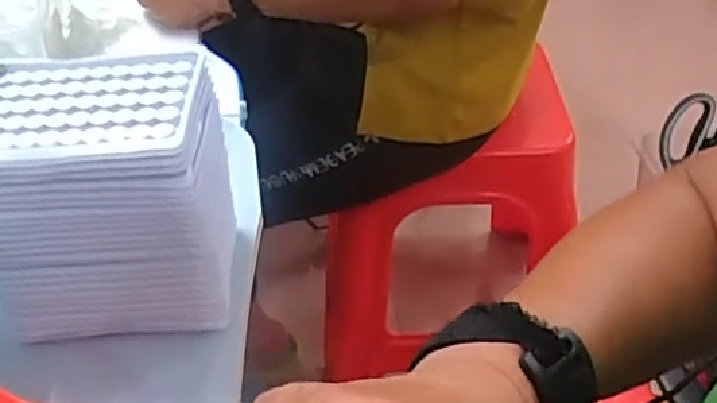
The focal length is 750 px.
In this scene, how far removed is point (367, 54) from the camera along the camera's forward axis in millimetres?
841

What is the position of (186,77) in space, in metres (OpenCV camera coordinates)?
(-0.095, -0.068, 0.407)

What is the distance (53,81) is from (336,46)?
0.453 metres

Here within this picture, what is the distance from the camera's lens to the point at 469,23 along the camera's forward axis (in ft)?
2.628

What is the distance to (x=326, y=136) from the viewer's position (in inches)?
37.24

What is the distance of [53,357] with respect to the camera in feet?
1.424

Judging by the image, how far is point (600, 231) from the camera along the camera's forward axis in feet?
1.171

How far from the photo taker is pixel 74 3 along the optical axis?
79.3 cm

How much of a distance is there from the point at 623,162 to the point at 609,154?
42mm

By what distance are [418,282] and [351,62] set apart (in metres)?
0.650

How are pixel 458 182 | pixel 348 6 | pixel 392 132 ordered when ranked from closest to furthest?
pixel 348 6 → pixel 392 132 → pixel 458 182

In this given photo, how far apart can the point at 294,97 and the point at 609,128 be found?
4.254ft

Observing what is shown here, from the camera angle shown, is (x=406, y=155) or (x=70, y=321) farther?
(x=406, y=155)

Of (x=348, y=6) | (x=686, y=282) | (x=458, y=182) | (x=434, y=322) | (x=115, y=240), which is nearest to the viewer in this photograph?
(x=686, y=282)

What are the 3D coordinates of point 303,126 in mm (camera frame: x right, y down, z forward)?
(-68, -94, 932)

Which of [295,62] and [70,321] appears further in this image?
[295,62]

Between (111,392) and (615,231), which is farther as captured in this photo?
(111,392)

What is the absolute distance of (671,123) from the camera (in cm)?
73.2

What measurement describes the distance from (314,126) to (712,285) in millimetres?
636

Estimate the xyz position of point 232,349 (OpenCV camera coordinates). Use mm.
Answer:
(-73, 86, 435)

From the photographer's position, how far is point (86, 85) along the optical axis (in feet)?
1.329

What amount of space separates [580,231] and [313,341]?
1.080 m

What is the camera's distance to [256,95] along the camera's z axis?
89.2 centimetres
